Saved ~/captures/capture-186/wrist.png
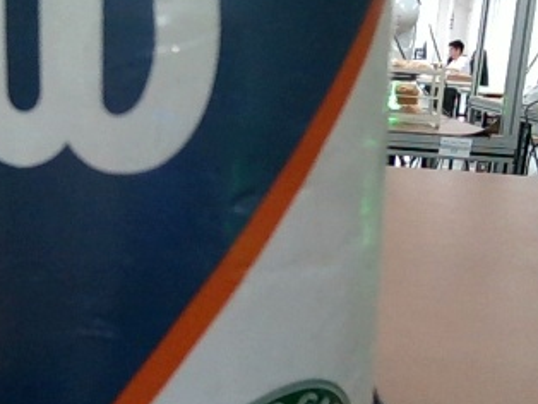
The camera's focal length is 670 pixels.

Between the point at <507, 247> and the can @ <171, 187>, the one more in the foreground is the can @ <171, 187>.
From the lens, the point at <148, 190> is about 8.1 centimetres away.
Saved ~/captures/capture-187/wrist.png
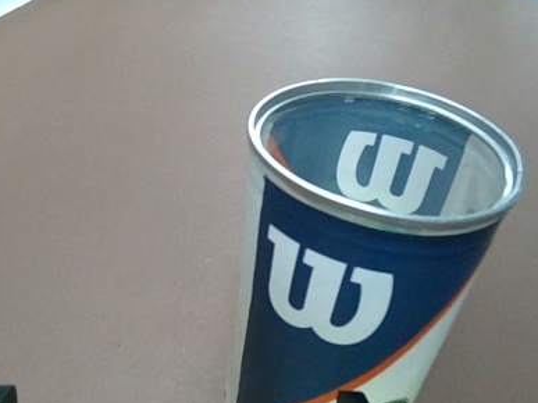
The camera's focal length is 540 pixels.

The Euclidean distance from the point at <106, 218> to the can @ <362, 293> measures 33.5 centimetres.
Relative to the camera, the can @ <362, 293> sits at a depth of 14.2 centimetres.
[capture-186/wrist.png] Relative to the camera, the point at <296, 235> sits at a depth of 8.8 centimetres.
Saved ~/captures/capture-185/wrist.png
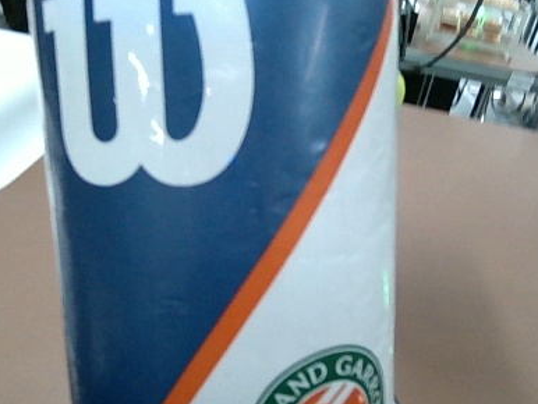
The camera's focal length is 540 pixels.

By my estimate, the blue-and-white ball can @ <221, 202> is 8.9 centimetres from the camera.
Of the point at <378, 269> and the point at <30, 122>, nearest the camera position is the point at <378, 269>.
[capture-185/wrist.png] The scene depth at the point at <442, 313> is 63.4 centimetres.
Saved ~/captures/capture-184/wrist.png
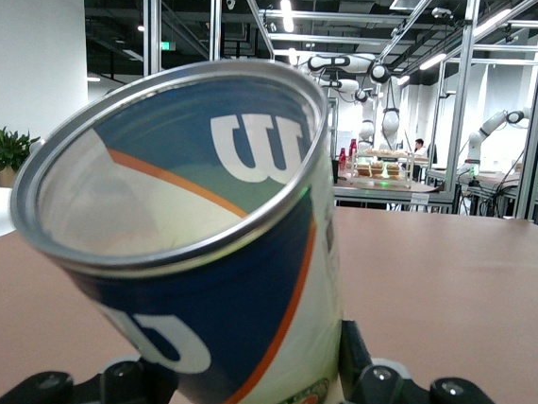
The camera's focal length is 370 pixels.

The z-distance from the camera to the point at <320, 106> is 9.2 centimetres.
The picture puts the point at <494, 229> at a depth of 89.3 centimetres.
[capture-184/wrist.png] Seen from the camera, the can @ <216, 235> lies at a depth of 6.9 centimetres.
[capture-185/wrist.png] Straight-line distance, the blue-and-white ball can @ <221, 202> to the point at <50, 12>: 4.4 centimetres.
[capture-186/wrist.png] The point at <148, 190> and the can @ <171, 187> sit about 0.3 centimetres from each other.
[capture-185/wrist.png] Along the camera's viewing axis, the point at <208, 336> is 9.3 centimetres out.
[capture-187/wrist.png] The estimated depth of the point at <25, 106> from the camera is 57.4 centimetres.
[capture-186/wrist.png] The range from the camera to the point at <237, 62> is 8.0 centimetres.
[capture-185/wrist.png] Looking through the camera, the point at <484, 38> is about 200.9 centimetres away.
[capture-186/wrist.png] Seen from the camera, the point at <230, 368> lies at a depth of 8.8 centimetres.
